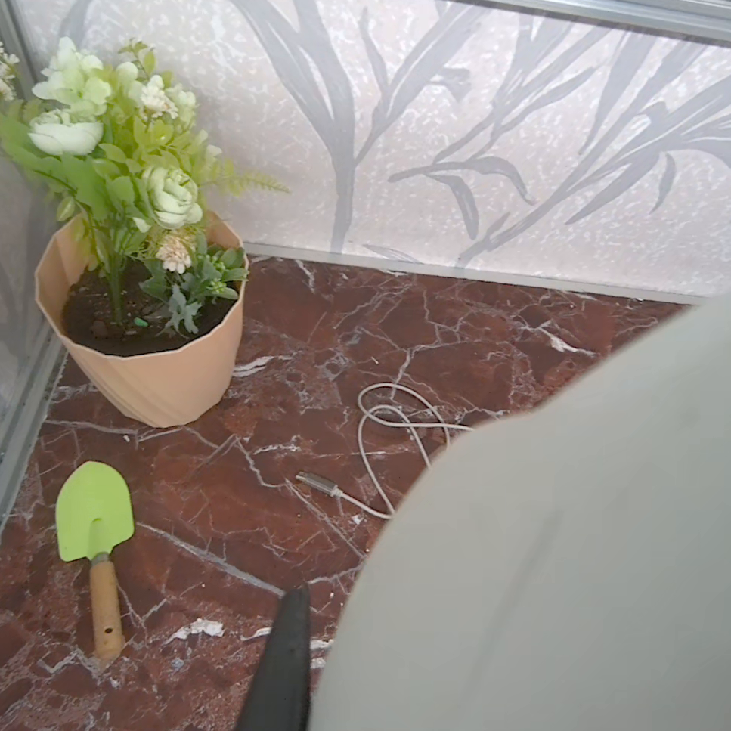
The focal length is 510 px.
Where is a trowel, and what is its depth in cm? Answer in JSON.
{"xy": [92, 506], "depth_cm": 54.4}
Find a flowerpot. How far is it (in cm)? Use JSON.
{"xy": [168, 386], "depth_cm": 50.2}
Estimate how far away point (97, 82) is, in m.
0.413
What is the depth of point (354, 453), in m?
0.621
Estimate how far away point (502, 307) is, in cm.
77.6
